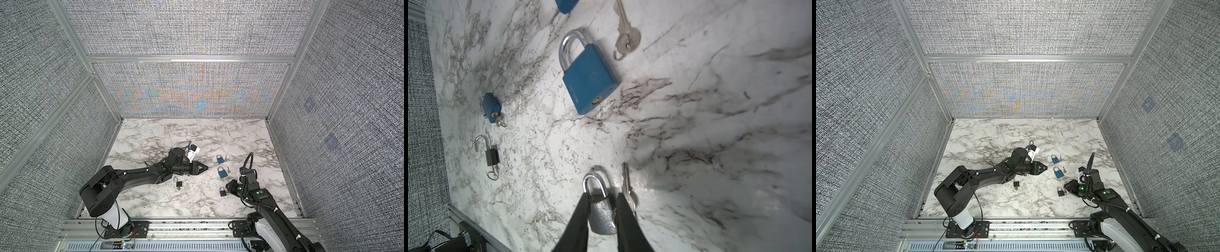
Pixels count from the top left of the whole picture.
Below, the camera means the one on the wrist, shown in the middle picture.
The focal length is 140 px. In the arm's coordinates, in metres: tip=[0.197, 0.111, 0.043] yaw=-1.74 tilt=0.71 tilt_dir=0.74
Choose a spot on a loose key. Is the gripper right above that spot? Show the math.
Loose key: pixel (627, 39)
Where the gripper would land: (623, 181)
Error right in the image ≈ 0.004 m
Error up in the image ≈ 0.108 m
Image right, in the arm's axes = (cos(yaw), sin(yaw)) = (cos(-1.74), sin(-1.74)) = (-0.168, -0.986)
Image up, in the arm's axes = (-sin(yaw), cos(yaw)) = (0.986, -0.168)
Move = error right × image right + error up × image up = 0.004 × (-0.168, -0.986) + 0.108 × (0.986, -0.168) = (0.106, -0.022) m
Target = tip + move = (0.197, 0.111) + (0.106, -0.022) = (0.303, 0.089) m
Distance to move = √(0.106² + (-0.022)²) = 0.108 m
Lined up (within 0.02 m)? 0.108 ≥ 0.02, so no
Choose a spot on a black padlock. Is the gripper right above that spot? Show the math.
Black padlock: pixel (491, 155)
Where the gripper would land: (623, 181)
Error right in the image ≈ -0.256 m
Error up in the image ≈ -0.017 m (as if seen from straight overhead; perspective puts the point's pixel above the landing spot)
Image right, in the arm's axes = (cos(yaw), sin(yaw)) = (cos(-1.74), sin(-1.74)) = (-0.168, -0.986)
Image up, in the arm's axes = (-sin(yaw), cos(yaw)) = (0.986, -0.168)
Move = error right × image right + error up × image up = -0.256 × (-0.168, -0.986) + (-0.017) × (0.986, -0.168) = (0.026, 0.255) m
Target = tip + move = (0.197, 0.111) + (0.026, 0.255) = (0.223, 0.366) m
Distance to move = √(0.026² + 0.255²) = 0.256 m
Lined up (within 0.02 m)? 0.256 ≥ 0.02, so no
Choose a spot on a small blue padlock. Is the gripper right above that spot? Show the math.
Small blue padlock: pixel (492, 108)
Where the gripper would land: (623, 181)
Error right in the image ≈ -0.229 m
Error up in the image ≈ 0.063 m
Image right, in the arm's axes = (cos(yaw), sin(yaw)) = (cos(-1.74), sin(-1.74)) = (-0.168, -0.986)
Image up, in the arm's axes = (-sin(yaw), cos(yaw)) = (0.986, -0.168)
Move = error right × image right + error up × image up = -0.229 × (-0.168, -0.986) + 0.063 × (0.986, -0.168) = (0.101, 0.215) m
Target = tip + move = (0.197, 0.111) + (0.101, 0.215) = (0.298, 0.326) m
Distance to move = √(0.101² + 0.215²) = 0.238 m
Lined up (within 0.02 m)? 0.238 ≥ 0.02, so no
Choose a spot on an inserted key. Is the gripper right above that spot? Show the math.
Inserted key: pixel (493, 173)
Where the gripper would land: (623, 181)
Error right in the image ≈ -0.285 m
Error up in the image ≈ -0.058 m (as if seen from straight overhead; perspective puts the point's pixel above the landing spot)
Image right, in the arm's axes = (cos(yaw), sin(yaw)) = (cos(-1.74), sin(-1.74)) = (-0.168, -0.986)
Image up, in the arm's axes = (-sin(yaw), cos(yaw)) = (0.986, -0.168)
Move = error right × image right + error up × image up = -0.285 × (-0.168, -0.986) + (-0.058) × (0.986, -0.168) = (-0.009, 0.291) m
Target = tip + move = (0.197, 0.111) + (-0.009, 0.291) = (0.188, 0.402) m
Distance to move = √((-0.009)² + 0.291²) = 0.291 m
Lined up (within 0.02 m)? 0.291 ≥ 0.02, so no
